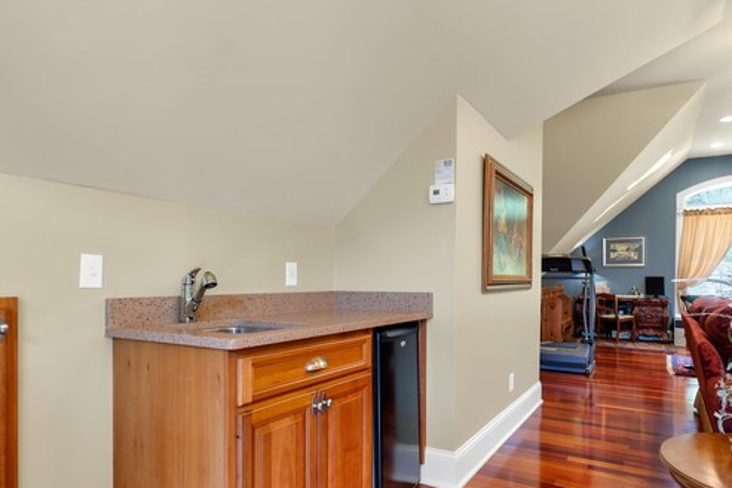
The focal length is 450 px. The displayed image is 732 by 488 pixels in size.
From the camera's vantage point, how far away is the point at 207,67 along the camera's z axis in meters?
1.55

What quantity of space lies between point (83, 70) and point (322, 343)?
1.12 metres

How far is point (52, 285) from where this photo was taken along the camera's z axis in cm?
155

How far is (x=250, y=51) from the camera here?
5.19 feet

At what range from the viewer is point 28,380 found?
58.5 inches

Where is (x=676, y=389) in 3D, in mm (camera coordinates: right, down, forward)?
(2968, 1391, 4081)

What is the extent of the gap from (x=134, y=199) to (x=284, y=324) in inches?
29.1

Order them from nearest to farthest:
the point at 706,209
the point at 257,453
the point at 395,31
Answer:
1. the point at 257,453
2. the point at 395,31
3. the point at 706,209

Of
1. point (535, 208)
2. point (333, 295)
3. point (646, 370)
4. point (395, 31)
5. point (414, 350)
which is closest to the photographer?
point (395, 31)

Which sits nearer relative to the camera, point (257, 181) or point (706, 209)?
point (257, 181)

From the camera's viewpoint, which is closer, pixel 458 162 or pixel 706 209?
pixel 458 162

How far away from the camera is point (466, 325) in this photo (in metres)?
2.42

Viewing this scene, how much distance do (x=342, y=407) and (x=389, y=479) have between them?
50 cm

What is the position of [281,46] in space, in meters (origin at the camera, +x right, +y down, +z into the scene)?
(-0.29, -0.68, 1.63)

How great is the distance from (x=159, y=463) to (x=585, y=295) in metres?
5.81

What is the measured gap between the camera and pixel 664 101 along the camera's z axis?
13.4ft

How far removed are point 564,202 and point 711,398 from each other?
137 inches

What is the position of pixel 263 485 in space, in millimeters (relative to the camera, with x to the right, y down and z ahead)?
(-318, 761, 1428)

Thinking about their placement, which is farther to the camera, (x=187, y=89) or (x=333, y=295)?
(x=333, y=295)

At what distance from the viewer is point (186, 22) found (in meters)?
1.40

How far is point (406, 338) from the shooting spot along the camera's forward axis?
2.14 m

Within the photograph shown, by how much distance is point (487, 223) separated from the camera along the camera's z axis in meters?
2.60

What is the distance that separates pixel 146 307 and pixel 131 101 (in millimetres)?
742
